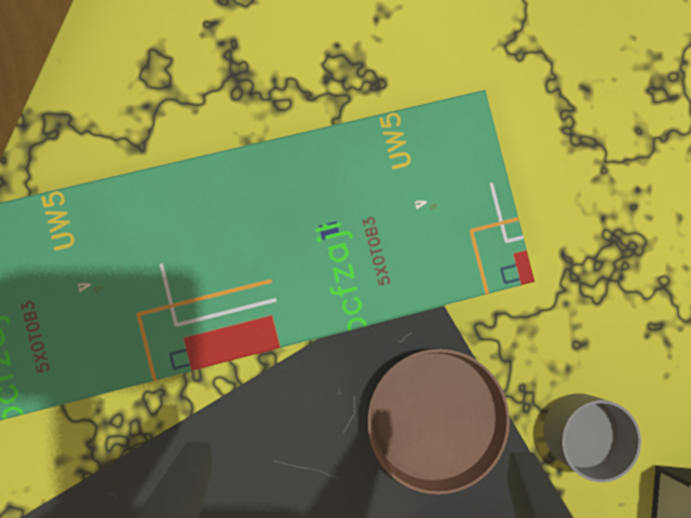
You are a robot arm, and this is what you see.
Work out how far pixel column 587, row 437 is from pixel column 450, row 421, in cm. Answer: 5.6 cm
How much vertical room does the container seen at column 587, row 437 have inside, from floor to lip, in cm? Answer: 1.5 cm
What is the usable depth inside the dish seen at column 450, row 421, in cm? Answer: 0.9 cm
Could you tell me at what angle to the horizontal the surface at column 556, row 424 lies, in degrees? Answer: 88°
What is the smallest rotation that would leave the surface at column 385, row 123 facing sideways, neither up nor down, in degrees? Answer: 90°
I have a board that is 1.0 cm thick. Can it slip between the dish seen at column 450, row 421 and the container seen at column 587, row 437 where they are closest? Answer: yes
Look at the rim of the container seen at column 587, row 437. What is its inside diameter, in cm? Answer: 2.9 cm
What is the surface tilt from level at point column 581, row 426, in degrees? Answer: 0°
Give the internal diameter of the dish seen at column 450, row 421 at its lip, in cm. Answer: 5.3 cm
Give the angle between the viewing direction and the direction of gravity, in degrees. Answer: 5°
